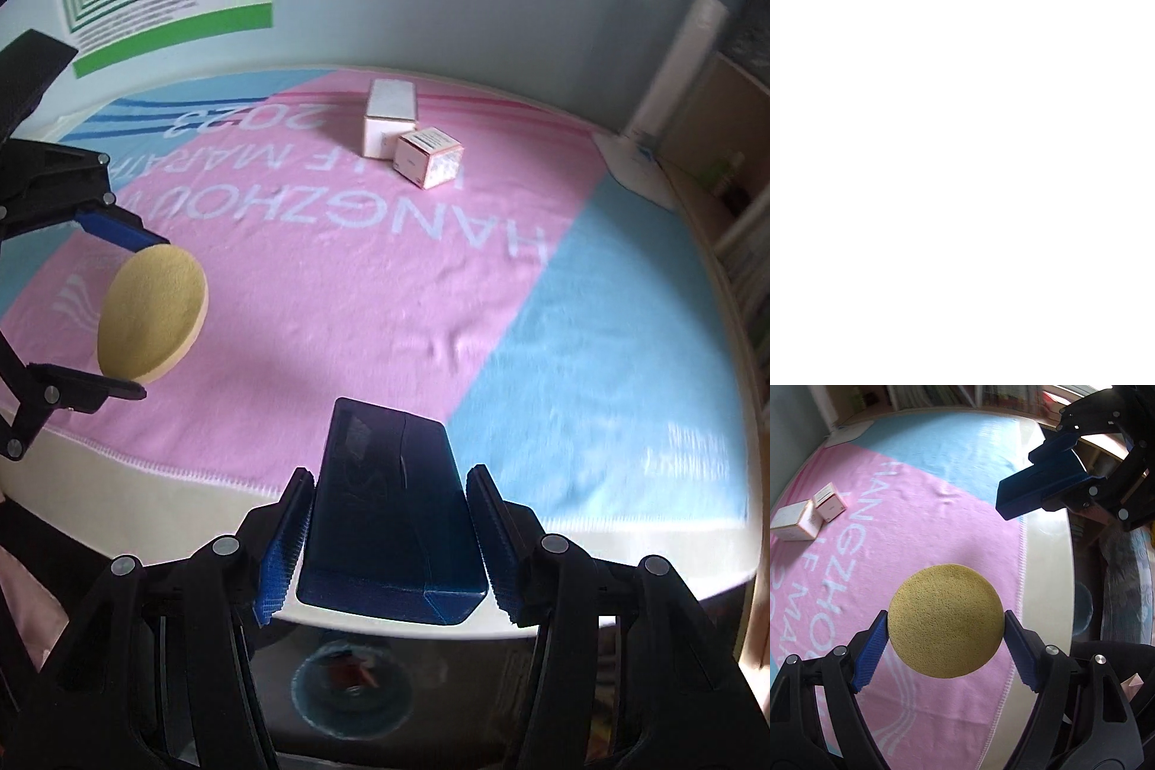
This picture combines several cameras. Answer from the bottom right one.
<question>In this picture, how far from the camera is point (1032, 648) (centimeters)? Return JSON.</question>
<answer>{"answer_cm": 8.0}</answer>
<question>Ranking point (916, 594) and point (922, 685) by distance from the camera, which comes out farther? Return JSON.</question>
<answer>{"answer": "point (922, 685)"}</answer>
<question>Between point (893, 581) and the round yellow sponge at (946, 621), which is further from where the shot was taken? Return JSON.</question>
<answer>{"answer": "point (893, 581)"}</answer>
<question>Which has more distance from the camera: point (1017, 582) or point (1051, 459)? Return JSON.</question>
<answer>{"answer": "point (1017, 582)"}</answer>
